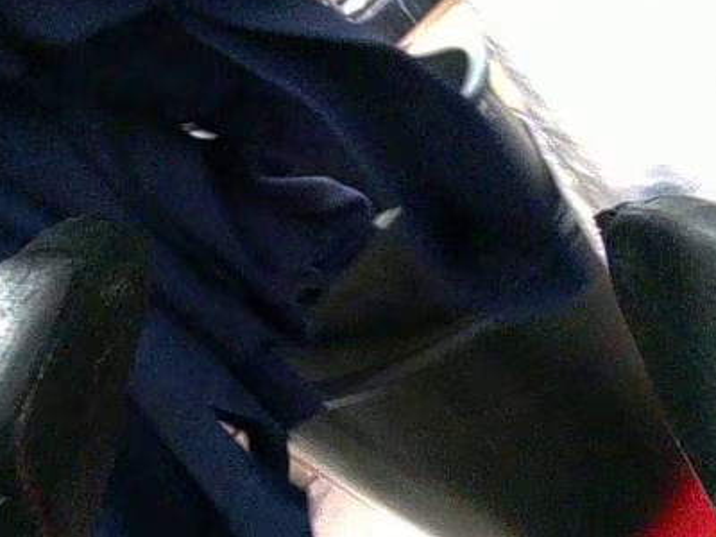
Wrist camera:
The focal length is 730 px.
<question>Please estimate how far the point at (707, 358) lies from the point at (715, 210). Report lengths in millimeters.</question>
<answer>About 17 mm</answer>
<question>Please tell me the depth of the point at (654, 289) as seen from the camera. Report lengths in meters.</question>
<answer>About 0.090 m</answer>
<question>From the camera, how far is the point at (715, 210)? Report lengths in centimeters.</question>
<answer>About 8.4 cm</answer>
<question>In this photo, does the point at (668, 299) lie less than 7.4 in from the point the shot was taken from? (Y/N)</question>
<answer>Y</answer>
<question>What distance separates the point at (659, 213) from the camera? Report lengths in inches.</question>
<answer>About 3.5 in</answer>
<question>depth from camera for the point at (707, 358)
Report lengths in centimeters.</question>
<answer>About 8.1 cm</answer>
